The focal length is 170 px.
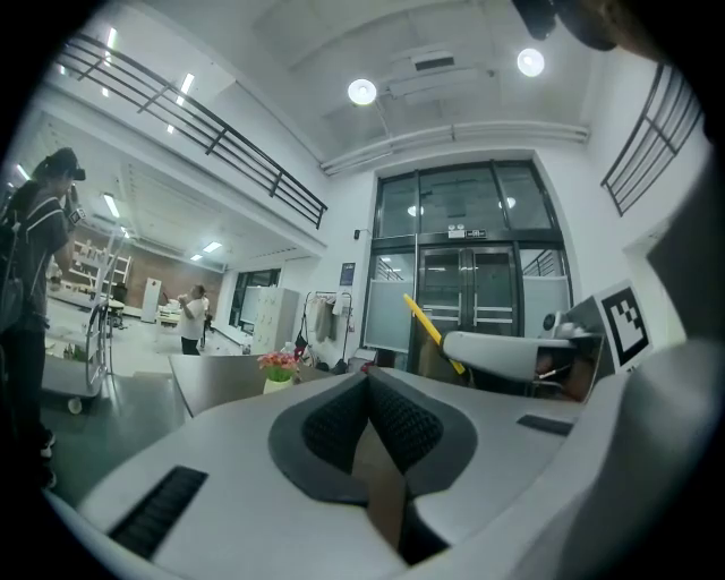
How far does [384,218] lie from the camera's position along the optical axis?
3.58 meters

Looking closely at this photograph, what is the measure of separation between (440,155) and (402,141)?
85.8 cm

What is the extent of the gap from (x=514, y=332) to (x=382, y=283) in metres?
2.44

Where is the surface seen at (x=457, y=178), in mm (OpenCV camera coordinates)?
(1998, -2380, 3081)

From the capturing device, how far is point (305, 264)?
3.83 metres

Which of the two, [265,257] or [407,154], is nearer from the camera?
[407,154]

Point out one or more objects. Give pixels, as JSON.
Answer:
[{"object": "knife", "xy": [431, 332]}]

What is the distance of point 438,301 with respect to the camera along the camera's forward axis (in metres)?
2.77

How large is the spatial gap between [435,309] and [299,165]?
401.6cm

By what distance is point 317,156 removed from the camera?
11.609 feet

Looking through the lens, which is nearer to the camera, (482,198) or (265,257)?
(482,198)

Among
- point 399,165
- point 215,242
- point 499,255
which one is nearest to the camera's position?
point 499,255

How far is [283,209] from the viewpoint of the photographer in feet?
8.73

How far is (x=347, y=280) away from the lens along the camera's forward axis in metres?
3.20

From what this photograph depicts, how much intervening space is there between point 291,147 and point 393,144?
2199 millimetres

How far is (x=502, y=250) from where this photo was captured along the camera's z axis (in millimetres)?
2476

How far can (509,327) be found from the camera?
7.297 ft

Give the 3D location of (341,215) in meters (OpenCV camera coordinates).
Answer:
(-0.518, -1.625, 3.658)
